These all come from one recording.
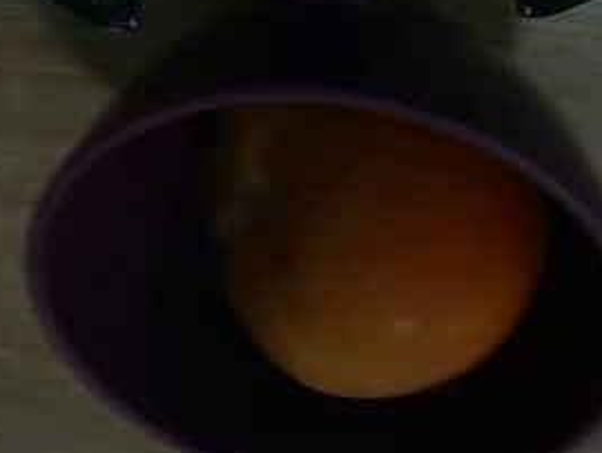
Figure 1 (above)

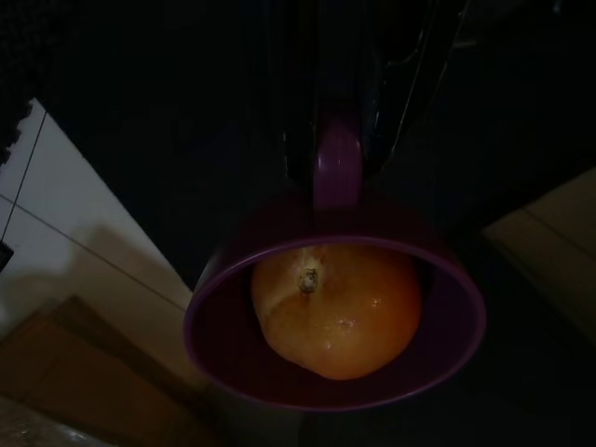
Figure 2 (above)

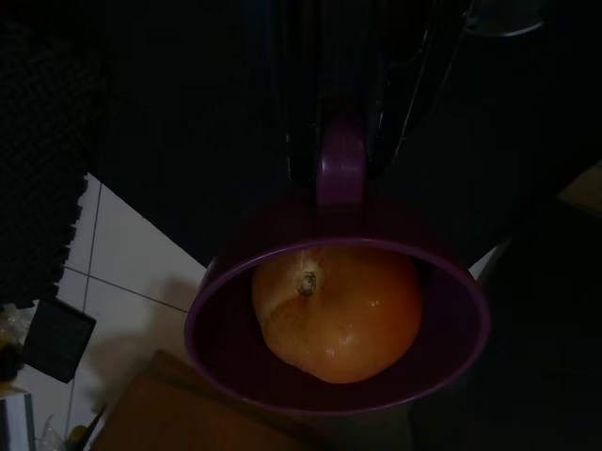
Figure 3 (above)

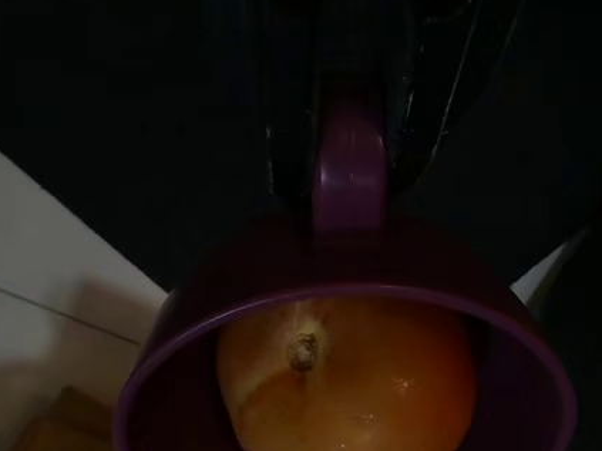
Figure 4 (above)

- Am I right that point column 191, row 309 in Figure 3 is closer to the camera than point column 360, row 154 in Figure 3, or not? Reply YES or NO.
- NO.
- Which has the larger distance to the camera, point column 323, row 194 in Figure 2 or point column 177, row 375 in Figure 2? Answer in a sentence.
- Between point column 323, row 194 in Figure 2 and point column 177, row 375 in Figure 2, the one lying at greater depth is point column 177, row 375 in Figure 2.
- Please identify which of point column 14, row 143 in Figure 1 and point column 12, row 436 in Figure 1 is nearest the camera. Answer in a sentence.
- Of point column 14, row 143 in Figure 1 and point column 12, row 436 in Figure 1, the camera is closer to point column 14, row 143 in Figure 1.
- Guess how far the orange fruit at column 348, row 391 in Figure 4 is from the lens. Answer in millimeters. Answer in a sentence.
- The depth of the orange fruit at column 348, row 391 in Figure 4 is 105 mm.
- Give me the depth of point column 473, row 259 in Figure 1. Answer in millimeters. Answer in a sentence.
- From where the picture was taken, point column 473, row 259 in Figure 1 is about 136 mm away.
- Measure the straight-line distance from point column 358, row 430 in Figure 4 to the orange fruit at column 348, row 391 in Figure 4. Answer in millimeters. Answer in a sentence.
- Between point column 358, row 430 in Figure 4 and the orange fruit at column 348, row 391 in Figure 4, the distance is 7 mm.
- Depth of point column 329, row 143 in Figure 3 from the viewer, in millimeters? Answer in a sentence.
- Along the camera's viewing axis, point column 329, row 143 in Figure 3 is 72 mm out.
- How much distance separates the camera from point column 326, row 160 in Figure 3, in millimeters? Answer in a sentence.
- Along the camera's viewing axis, point column 326, row 160 in Figure 3 is 72 mm out.
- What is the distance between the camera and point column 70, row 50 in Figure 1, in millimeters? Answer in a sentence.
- The estimated depth of point column 70, row 50 in Figure 1 from the camera is 189 mm.
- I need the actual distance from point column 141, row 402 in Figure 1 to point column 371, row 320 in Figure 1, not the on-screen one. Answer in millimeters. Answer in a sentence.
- Point column 371, row 320 in Figure 1 lies at a distance from point column 141, row 402 in Figure 1 of about 37 mm.
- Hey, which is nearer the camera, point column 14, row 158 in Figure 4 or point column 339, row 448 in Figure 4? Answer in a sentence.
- Between point column 14, row 158 in Figure 4 and point column 339, row 448 in Figure 4, the one more in the foreground is point column 339, row 448 in Figure 4.
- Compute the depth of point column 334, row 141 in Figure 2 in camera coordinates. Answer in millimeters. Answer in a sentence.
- The camera's distance to point column 334, row 141 in Figure 2 comes out to 72 mm.
